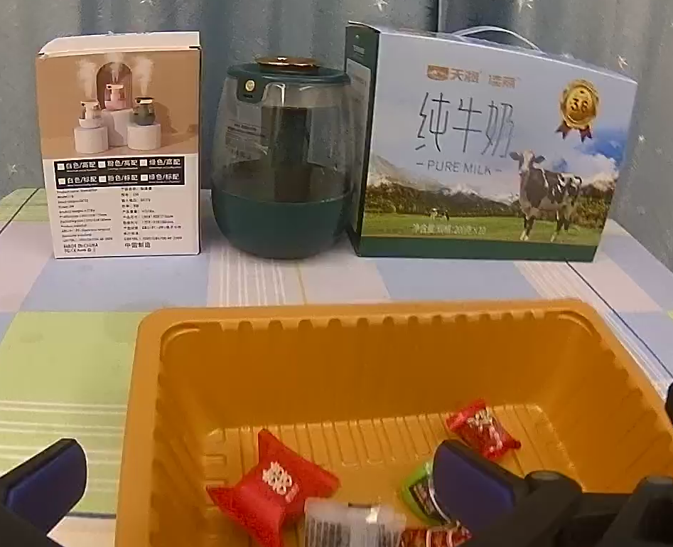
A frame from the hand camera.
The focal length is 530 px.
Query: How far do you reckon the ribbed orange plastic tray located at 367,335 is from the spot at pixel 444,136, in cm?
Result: 23.6
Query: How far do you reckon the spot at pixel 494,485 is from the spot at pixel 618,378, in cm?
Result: 21.8
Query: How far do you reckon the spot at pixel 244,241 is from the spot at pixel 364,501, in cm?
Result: 26.7
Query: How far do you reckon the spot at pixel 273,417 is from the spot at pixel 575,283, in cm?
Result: 35.1
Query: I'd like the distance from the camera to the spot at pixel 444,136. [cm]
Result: 44.7
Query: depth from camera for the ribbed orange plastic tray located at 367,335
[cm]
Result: 28.5
